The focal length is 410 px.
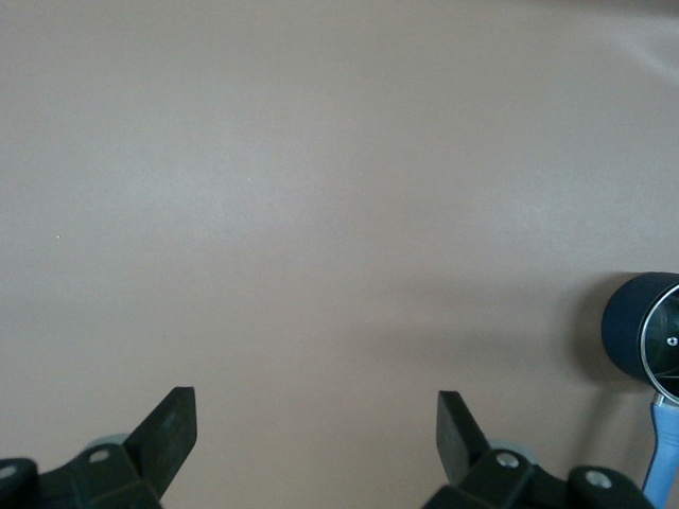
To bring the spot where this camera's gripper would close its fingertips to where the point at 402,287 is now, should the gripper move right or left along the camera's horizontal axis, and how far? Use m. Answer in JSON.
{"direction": "right", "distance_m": 0.096}

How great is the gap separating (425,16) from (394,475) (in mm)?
664

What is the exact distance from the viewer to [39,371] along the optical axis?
0.598 metres

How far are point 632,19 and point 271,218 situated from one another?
22.78 inches

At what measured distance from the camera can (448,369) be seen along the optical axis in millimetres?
599

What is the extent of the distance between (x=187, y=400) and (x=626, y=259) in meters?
0.646

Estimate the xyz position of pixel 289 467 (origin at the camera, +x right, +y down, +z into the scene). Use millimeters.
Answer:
(-80, 309, 607)

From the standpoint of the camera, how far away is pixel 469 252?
0.590 meters

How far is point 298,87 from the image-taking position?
0.575 meters

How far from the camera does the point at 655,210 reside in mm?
587

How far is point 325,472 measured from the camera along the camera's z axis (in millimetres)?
608

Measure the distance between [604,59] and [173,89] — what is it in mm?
608

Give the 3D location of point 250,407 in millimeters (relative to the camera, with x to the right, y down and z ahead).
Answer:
(-135, 219, 602)

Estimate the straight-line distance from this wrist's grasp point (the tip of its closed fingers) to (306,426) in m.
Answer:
0.479

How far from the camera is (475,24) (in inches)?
22.48

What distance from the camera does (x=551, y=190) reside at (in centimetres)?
58.5

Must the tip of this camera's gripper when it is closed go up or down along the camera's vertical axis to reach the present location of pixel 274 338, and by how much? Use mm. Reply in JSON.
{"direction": "down", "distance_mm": 53}

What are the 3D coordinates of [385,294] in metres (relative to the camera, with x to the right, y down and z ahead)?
(0.062, 0.051, 0.593)

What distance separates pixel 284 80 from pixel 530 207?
39.3cm

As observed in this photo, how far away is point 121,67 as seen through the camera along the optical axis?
57.2 centimetres

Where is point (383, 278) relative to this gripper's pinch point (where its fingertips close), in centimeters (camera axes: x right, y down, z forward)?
(6.9, -3.5, 42.7)

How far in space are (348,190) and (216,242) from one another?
20.2 centimetres
